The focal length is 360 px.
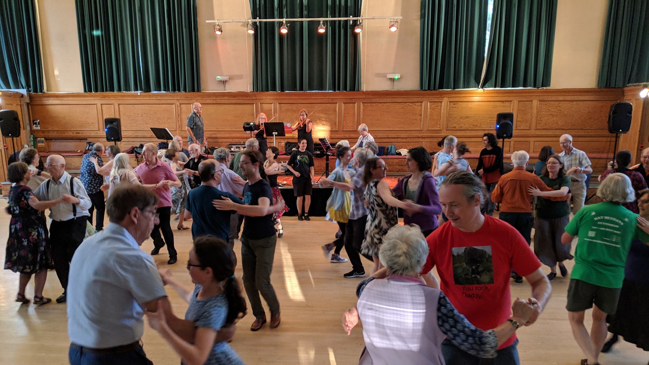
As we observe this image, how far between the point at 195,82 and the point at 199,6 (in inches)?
83.1

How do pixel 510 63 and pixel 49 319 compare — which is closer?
pixel 49 319

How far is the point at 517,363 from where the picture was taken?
58.9 inches

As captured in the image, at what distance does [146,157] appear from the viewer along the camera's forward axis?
4.09 meters

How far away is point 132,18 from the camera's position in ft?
33.1

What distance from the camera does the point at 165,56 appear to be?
33.0ft

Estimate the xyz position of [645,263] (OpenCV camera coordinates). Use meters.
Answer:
(2.09, 0.53, 2.32)

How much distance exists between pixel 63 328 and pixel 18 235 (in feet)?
3.13

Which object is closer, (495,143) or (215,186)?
(215,186)

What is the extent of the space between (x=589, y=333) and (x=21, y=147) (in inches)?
494

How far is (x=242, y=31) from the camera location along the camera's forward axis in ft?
33.1

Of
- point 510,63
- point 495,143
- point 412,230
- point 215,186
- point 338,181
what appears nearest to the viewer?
point 412,230

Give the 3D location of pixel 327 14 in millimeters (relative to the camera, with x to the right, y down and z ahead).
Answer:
(90, -4577, 9742)

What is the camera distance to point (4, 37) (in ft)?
33.0

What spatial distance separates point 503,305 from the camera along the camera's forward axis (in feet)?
4.95

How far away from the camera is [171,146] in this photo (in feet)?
17.4

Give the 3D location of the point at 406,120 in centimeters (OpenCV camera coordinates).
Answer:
(228, -172, 989)

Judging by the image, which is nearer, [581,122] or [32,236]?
[32,236]

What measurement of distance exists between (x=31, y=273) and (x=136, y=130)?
7.91 meters

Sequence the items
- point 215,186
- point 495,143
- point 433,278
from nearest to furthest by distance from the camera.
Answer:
point 433,278
point 215,186
point 495,143

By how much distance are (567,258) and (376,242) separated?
2.28 metres

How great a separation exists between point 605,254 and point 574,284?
29 cm

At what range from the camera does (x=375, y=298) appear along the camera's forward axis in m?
1.26
